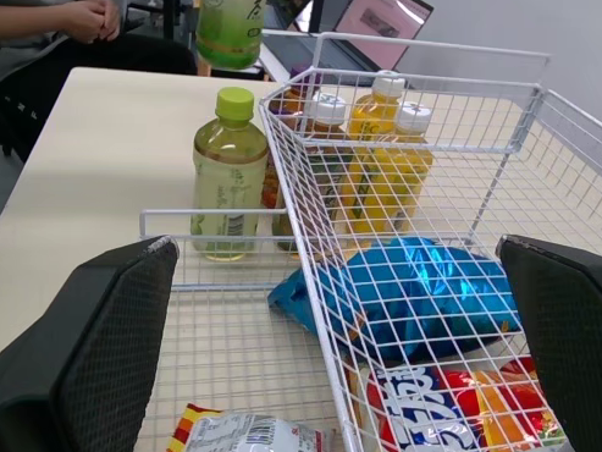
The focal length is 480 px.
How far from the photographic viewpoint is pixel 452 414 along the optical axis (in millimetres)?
247

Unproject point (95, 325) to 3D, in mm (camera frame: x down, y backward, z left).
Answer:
(13, -65, 28)

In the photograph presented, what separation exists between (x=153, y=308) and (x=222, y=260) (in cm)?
35.0

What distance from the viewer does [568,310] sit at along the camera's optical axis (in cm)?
7.9

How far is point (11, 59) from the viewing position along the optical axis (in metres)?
1.021

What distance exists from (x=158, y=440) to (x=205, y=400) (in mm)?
39

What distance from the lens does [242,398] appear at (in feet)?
1.076

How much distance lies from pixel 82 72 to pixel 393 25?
80.6 cm

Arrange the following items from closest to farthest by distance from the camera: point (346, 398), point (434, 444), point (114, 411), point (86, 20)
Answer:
point (114, 411) → point (346, 398) → point (434, 444) → point (86, 20)

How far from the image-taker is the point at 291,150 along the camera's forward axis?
0.999 ft

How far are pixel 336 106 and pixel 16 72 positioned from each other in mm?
963

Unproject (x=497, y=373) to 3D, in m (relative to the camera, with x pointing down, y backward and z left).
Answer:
(0.083, -0.272, -0.111)

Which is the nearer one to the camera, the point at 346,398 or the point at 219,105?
the point at 346,398

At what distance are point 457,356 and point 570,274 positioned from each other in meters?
0.259

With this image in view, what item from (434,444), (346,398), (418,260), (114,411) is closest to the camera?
(114,411)

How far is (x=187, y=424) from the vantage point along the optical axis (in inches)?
11.68

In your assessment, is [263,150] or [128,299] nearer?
[128,299]

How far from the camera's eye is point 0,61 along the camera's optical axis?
1013mm

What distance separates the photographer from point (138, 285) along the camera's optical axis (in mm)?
80

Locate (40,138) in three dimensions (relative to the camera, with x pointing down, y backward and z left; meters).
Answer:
(-0.101, -0.548, 0.301)

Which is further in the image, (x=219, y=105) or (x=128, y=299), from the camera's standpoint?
(x=219, y=105)

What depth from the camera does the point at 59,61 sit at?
3.560 feet

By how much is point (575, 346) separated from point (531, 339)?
0.053 ft
